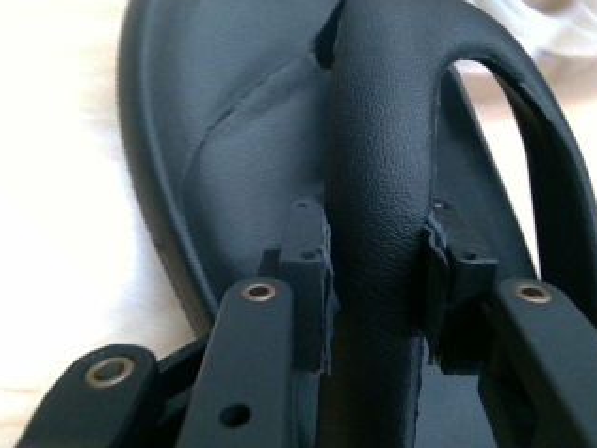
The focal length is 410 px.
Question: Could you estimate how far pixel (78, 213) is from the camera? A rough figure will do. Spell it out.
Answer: one hundred fifty-nine millimetres

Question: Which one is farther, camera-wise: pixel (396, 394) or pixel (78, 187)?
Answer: pixel (78, 187)

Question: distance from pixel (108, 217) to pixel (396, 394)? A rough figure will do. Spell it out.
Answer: one hundred twenty-seven millimetres

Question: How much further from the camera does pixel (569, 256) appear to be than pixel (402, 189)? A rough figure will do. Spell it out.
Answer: eighty-three millimetres

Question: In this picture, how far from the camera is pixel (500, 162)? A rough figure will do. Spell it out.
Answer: two hundred thirty-nine millimetres

